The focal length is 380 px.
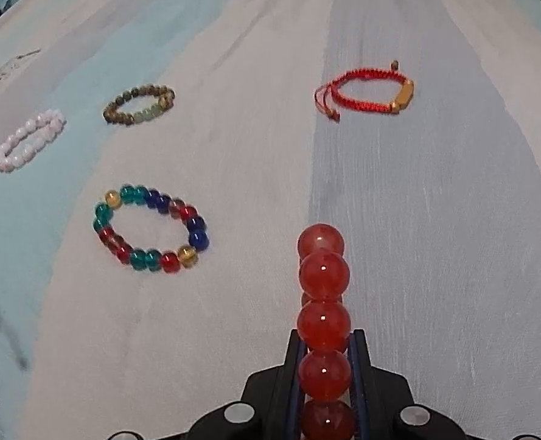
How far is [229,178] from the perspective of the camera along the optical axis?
217 mm

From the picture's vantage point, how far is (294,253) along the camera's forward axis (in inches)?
7.12

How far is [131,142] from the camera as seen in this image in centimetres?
25.5

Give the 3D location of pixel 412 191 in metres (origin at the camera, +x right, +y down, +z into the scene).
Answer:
(0.077, -0.017, 0.196)

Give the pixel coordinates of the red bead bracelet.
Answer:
(324, 322)

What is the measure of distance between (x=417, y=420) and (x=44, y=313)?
196 mm

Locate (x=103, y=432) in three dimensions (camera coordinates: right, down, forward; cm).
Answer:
(-8.0, 9.2, 13.8)

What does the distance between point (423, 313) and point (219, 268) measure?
0.324 feet

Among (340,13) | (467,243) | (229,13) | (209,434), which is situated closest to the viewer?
(209,434)

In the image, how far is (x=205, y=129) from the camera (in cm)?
25.1

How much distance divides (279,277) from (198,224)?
0.053m

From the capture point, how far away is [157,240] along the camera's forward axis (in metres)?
0.197

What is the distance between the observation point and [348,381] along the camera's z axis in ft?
0.292

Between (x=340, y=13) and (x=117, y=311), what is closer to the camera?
(x=117, y=311)

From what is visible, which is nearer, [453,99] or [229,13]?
[453,99]

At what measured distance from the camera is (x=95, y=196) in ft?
0.743

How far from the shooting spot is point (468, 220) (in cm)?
18.0

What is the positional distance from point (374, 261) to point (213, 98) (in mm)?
181
